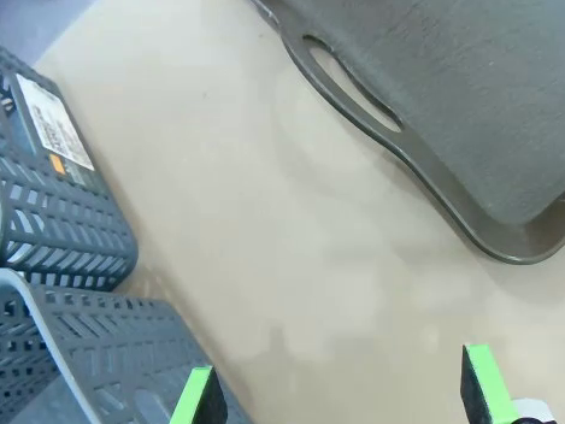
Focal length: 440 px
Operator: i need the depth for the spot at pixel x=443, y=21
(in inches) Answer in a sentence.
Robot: The distance between the lens and the spot at pixel x=443, y=21 is 9.7 inches.
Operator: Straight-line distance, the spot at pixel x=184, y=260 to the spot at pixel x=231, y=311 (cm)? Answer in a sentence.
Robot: The distance of the spot at pixel x=184, y=260 from the spot at pixel x=231, y=311 is about 4.5 centimetres.
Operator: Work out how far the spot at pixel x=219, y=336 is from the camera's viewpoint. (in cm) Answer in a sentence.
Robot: The spot at pixel x=219, y=336 sits 25.8 centimetres from the camera.
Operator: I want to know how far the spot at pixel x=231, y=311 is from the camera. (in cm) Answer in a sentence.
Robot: The depth of the spot at pixel x=231, y=311 is 25.8 centimetres.
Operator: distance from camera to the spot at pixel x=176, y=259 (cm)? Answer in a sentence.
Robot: Along the camera's viewing axis, the spot at pixel x=176, y=259 is 27.4 centimetres out.
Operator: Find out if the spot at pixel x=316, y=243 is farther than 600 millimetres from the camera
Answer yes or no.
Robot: No
